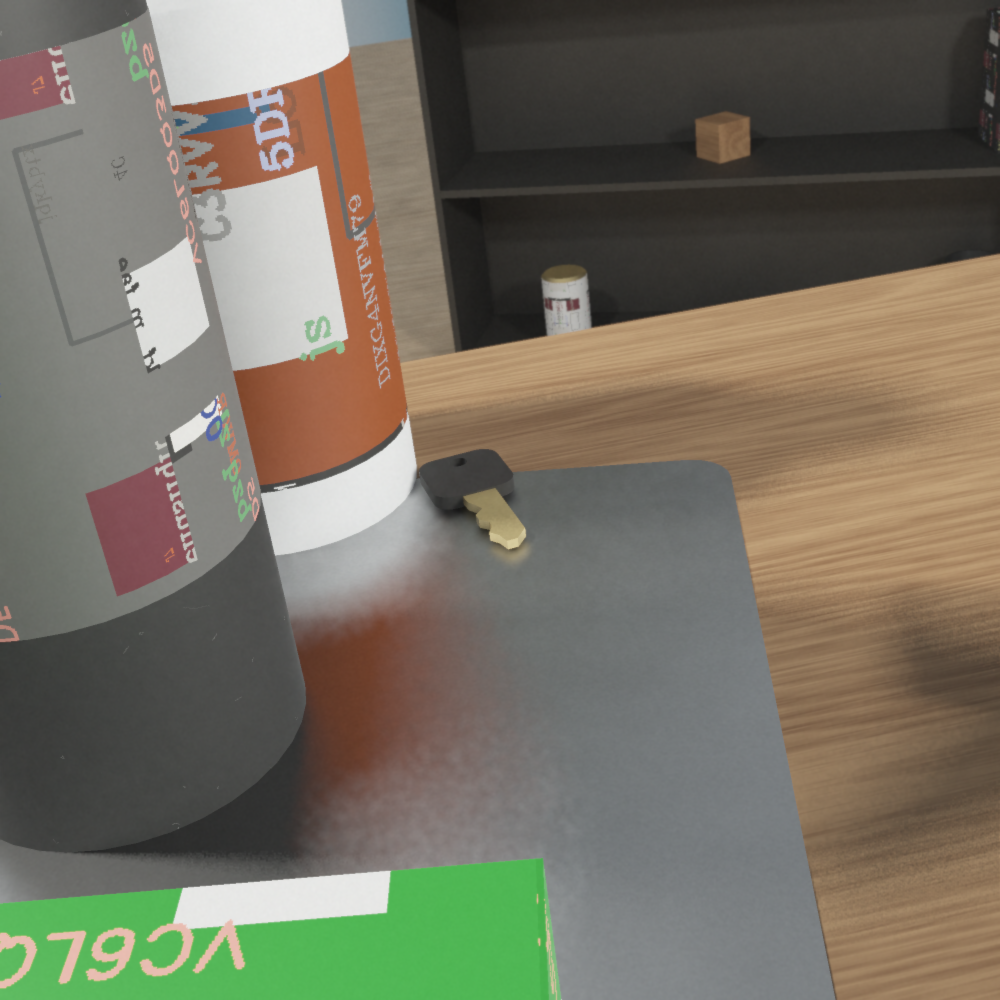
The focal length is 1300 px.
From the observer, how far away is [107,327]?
16.8 centimetres

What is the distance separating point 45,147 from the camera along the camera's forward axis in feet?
0.510

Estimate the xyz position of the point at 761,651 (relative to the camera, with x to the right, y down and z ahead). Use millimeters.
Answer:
(45, 26, 225)

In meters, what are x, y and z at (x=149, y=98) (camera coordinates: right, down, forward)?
(-0.046, -0.052, 0.170)

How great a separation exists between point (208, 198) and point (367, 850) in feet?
0.390

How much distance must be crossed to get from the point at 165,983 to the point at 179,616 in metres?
0.060

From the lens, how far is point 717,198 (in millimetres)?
1933

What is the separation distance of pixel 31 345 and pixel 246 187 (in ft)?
0.271

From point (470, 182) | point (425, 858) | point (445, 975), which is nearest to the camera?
point (445, 975)

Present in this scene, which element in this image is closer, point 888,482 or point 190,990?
point 190,990

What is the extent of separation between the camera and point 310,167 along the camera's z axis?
0.241 m

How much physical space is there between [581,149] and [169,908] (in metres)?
1.872

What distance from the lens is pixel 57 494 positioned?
17.2cm

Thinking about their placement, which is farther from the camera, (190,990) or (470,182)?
(470,182)

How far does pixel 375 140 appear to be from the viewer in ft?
10.685

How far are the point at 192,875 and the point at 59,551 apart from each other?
54mm

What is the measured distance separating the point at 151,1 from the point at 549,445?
130 mm

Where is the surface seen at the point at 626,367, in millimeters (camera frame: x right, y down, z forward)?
(33, -34, 335)

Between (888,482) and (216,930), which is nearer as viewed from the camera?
(216,930)

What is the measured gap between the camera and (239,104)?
0.750ft

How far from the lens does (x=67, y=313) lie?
16.4cm

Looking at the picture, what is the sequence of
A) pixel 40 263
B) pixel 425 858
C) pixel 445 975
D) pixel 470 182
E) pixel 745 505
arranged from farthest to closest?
pixel 470 182 → pixel 745 505 → pixel 425 858 → pixel 40 263 → pixel 445 975

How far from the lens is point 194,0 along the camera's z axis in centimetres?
21.9
